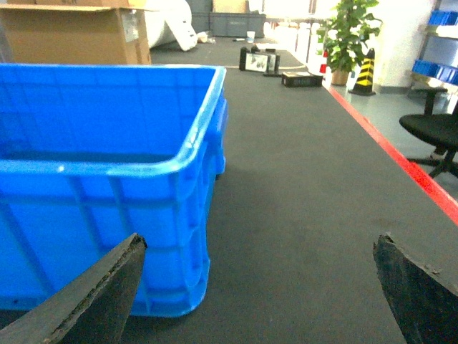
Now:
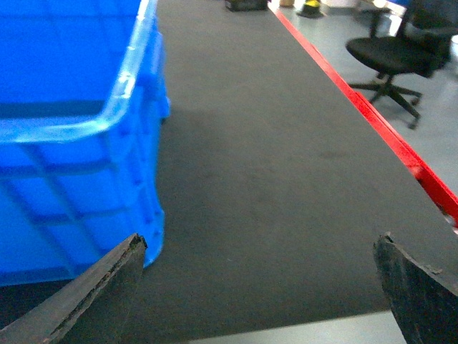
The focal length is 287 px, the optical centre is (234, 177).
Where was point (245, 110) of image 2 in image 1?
[296, 172]
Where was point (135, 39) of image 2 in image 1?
[206, 102]
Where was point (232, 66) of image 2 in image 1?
[285, 133]
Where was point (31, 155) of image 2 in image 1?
[114, 187]
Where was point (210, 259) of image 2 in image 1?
[251, 315]
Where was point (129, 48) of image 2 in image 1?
[201, 109]
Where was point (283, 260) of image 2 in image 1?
[330, 328]
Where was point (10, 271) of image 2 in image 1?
hidden
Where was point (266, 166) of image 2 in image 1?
[315, 228]
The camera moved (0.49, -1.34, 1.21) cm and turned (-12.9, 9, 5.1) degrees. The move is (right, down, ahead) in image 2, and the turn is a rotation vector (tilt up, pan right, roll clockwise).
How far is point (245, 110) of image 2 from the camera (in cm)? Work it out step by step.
Match in image 1: (296, 172)
Lens distortion: small
Without the rotation = (296, 172) rotated by (12.9, -9, -5.1) degrees = (247, 103)
Parallax in y = 103 − 110 = -7 px, too small to triangulate
Depth by eye ≈ 51.0 cm
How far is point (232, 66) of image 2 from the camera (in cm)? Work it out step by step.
Match in image 1: (285, 133)
Lens distortion: small
Without the rotation = (285, 133) rotated by (12.9, -9, -5.1) degrees = (234, 62)
Parallax in y = 62 − 66 = -4 px, too small to triangulate
Depth by eye ≈ 65.6 cm
